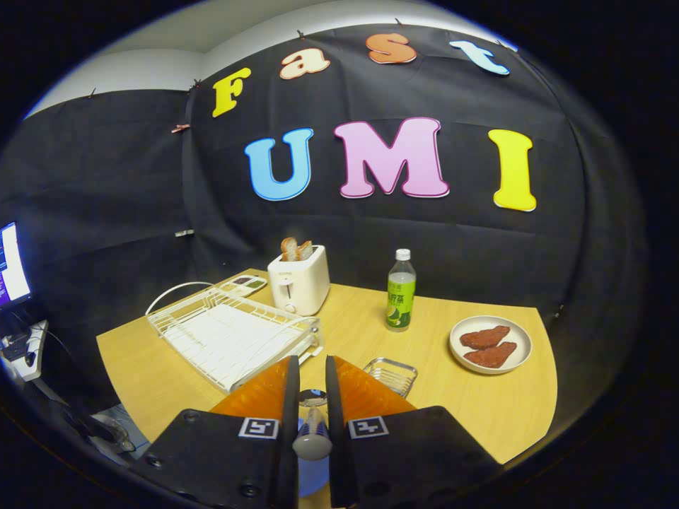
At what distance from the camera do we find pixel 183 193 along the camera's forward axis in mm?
986

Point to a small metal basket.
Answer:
(392, 375)

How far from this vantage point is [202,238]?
3.430 ft

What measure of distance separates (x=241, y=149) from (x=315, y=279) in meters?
0.714

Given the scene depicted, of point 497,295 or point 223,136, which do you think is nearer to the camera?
point 497,295

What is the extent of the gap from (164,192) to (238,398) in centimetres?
124.2

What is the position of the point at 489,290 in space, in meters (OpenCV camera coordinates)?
(0.509, 0.131, 0.650)

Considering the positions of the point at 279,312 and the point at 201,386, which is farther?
the point at 279,312

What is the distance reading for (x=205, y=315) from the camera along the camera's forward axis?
58.1cm

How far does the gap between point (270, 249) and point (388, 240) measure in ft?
1.595

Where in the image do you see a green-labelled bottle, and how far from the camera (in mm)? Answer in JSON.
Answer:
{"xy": [400, 293], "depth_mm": 463}

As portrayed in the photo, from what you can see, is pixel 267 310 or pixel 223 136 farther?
pixel 223 136

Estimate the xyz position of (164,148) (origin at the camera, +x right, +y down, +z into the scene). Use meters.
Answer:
(-0.890, -0.667, 0.826)

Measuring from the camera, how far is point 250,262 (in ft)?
3.367

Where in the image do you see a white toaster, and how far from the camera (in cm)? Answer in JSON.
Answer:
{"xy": [299, 281], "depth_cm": 54.2}

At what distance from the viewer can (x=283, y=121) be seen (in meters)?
0.711

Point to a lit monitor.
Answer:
(0,267)

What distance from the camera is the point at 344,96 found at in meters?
0.607

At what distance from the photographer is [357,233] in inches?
30.08

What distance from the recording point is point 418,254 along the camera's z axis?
2.331 feet

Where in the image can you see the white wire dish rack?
[231, 336]

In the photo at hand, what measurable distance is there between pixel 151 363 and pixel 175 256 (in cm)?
79.8

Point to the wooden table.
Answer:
(479,410)
